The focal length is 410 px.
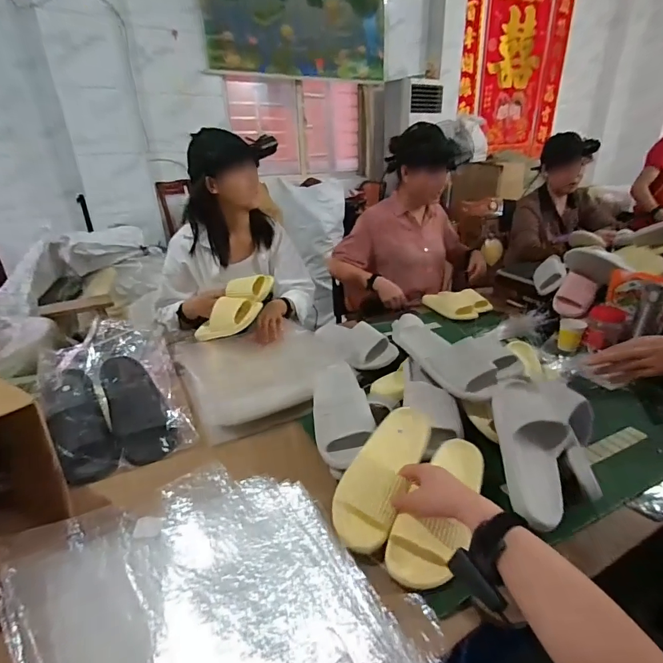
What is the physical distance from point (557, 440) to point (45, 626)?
2.535ft

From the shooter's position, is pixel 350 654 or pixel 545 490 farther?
pixel 545 490

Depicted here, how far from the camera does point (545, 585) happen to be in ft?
1.321

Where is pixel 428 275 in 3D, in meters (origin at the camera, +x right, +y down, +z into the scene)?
(0.410, -0.233, 1.705)

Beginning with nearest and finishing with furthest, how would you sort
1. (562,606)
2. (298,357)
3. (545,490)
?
(562,606) → (545,490) → (298,357)

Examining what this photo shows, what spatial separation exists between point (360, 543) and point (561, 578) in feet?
0.883

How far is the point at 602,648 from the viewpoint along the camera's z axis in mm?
350

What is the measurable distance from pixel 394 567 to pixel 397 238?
1330 mm

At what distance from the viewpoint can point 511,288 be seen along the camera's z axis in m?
1.755

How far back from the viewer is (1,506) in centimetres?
71.6

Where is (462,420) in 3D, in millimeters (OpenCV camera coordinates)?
(261, 176, 792)

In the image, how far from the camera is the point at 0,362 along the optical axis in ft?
3.474

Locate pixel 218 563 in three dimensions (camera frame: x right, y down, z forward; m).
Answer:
(-0.156, 0.322, 0.562)

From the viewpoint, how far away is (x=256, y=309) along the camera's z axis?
1195 millimetres

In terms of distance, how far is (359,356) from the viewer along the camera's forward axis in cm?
107.5

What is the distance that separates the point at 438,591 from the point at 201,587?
31.0 centimetres

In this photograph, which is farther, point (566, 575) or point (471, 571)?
point (471, 571)

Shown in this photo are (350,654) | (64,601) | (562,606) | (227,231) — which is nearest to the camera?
(562,606)

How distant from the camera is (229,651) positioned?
1.530 ft

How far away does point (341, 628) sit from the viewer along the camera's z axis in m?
0.466

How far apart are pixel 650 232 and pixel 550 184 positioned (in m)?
0.637

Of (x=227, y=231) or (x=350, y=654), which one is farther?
(x=227, y=231)

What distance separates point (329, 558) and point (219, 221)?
1.061m
